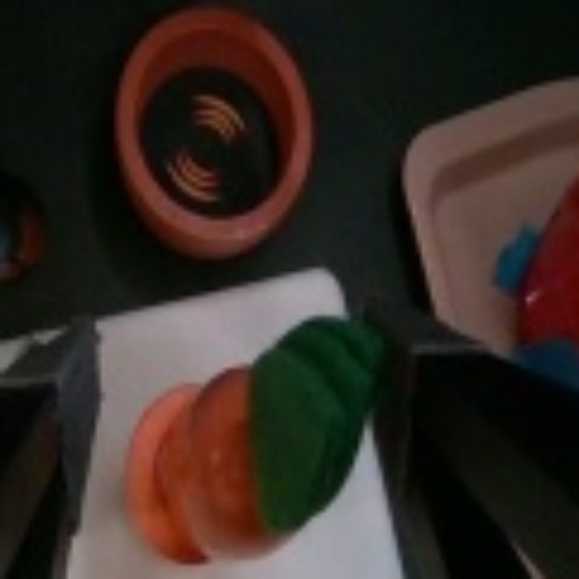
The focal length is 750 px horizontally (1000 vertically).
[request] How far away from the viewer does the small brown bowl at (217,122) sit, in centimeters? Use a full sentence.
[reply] From the lens, the small brown bowl at (217,122) is about 27.2 cm away.
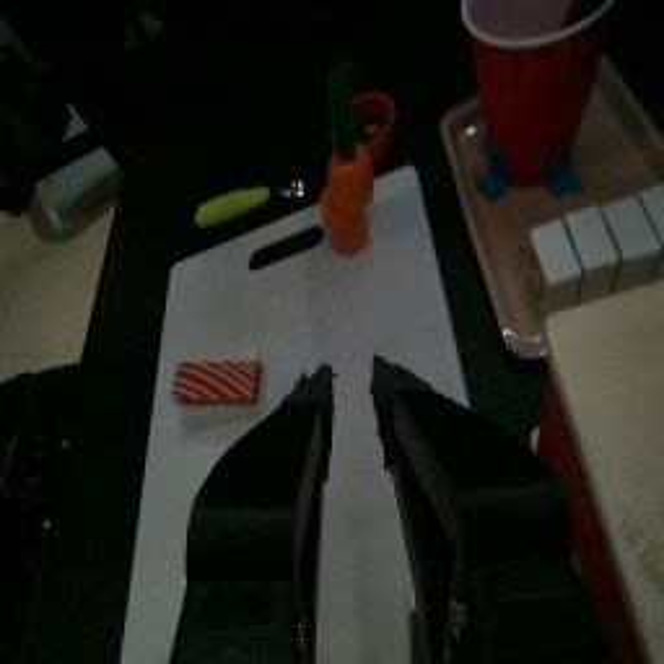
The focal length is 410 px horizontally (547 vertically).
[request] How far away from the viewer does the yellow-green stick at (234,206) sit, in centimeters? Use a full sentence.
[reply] From the lens, the yellow-green stick at (234,206) is about 44.7 cm away.
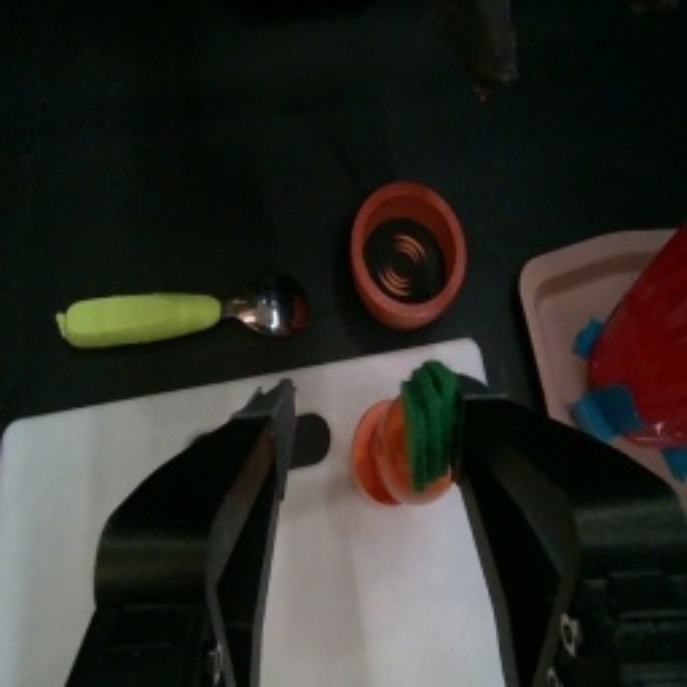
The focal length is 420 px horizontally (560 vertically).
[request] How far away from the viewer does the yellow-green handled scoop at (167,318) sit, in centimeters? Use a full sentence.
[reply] From the lens, the yellow-green handled scoop at (167,318) is about 24.0 cm away.
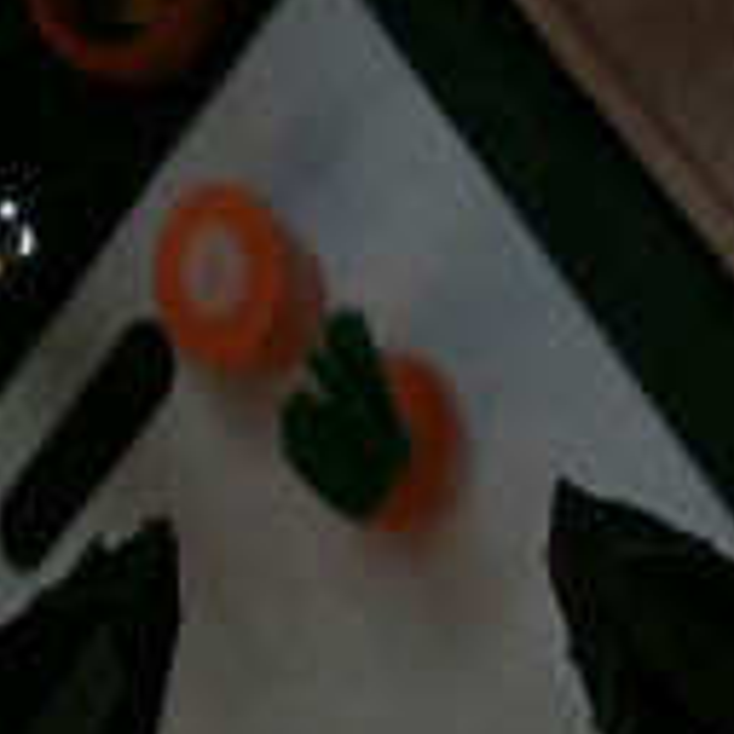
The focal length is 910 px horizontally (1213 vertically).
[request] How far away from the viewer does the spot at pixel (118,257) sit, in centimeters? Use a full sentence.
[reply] From the lens, the spot at pixel (118,257) is about 29.4 cm away.
